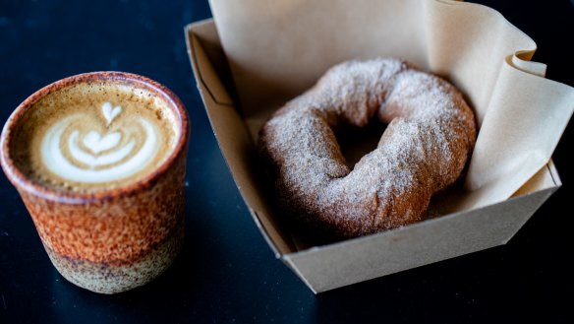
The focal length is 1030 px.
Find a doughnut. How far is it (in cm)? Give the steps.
Pixel: (382, 170)
Endpoints: (274, 182), (471, 109)
Size in pixels = sqrt((471 - 274)^2 + (182 - 109)^2) = 210 px
Real size ≈ 9.5 cm
Depth = focal length * real size / size in pixels = 1030 * 9.5 / 210 = 46.6 cm
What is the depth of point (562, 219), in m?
0.466
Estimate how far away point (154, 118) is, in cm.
43.1
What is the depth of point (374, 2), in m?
0.511
